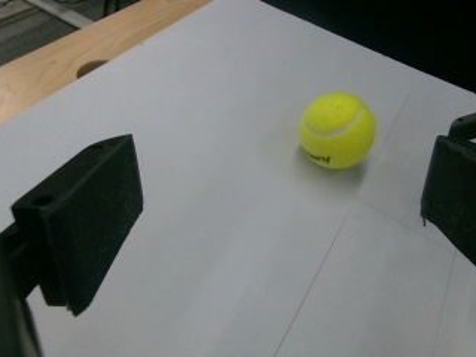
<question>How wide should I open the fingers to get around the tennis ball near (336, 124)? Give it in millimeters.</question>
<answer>Around 63 millimeters across.</answer>
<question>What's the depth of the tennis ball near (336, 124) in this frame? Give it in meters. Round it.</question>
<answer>Looks like 0.26 meters.</answer>
